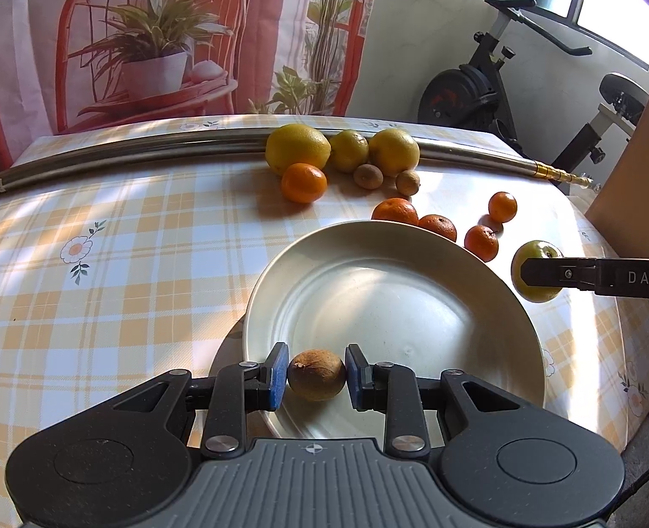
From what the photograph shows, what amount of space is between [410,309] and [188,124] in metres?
0.368

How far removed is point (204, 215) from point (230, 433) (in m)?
0.219

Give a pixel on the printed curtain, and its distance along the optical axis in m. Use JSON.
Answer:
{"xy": [194, 53], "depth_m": 0.505}

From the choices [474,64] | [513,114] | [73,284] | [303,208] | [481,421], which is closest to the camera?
[481,421]

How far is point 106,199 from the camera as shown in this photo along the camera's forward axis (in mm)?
245

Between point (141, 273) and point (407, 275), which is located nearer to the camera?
point (141, 273)

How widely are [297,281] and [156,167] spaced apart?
0.214 meters

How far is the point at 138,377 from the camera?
0.493ft

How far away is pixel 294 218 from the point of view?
26.6cm

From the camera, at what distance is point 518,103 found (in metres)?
1.072

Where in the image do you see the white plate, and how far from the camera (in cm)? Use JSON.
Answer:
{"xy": [405, 260], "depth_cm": 24.1}

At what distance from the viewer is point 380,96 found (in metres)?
1.362

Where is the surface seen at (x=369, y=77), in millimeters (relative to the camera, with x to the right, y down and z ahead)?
(216, -868, 1280)

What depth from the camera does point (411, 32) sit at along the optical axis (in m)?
1.147

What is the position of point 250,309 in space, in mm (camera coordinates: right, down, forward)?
(-39, 24, 163)

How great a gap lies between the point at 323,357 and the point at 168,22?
63.9 cm

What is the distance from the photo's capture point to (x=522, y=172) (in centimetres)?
45.5

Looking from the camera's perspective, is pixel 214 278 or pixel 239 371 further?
pixel 214 278

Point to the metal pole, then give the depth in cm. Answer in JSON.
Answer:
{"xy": [109, 156], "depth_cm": 26.7}

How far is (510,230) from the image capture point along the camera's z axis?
32.6 cm
